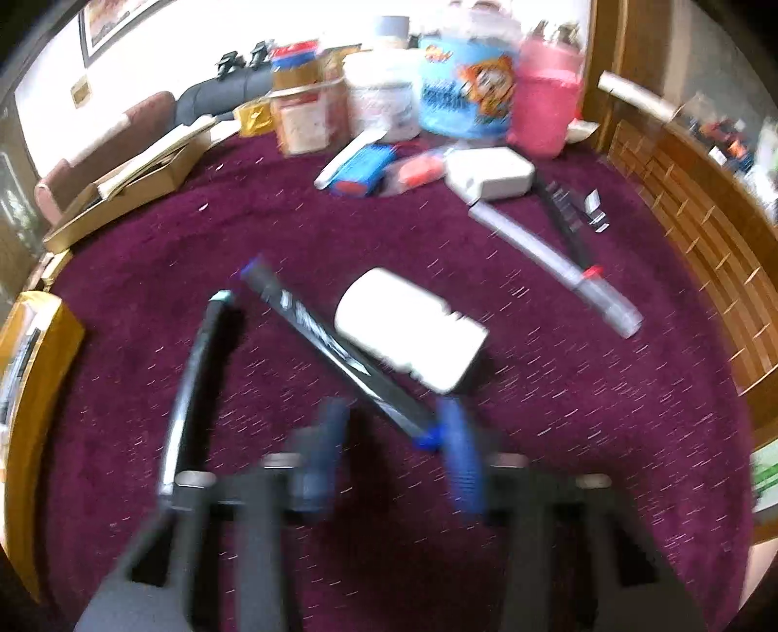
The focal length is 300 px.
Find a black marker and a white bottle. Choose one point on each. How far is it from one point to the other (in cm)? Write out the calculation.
Black marker: at (340, 349), depth ≈ 13.3 cm
White bottle: at (413, 330), depth ≈ 12.3 cm
Difference in the image plane ≈ 3.3 cm
Depth difference = 13.3 - 12.3 = 1.0 cm
Total distance = sqrt(difference in the image plane^2 + depth difference^2) = sqrt(3.3^2 + 1.0^2) = 3.4 cm
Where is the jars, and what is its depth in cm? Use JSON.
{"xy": [463, 82], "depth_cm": 19.4}
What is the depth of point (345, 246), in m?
0.193
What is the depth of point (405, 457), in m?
0.120
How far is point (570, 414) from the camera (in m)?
0.125
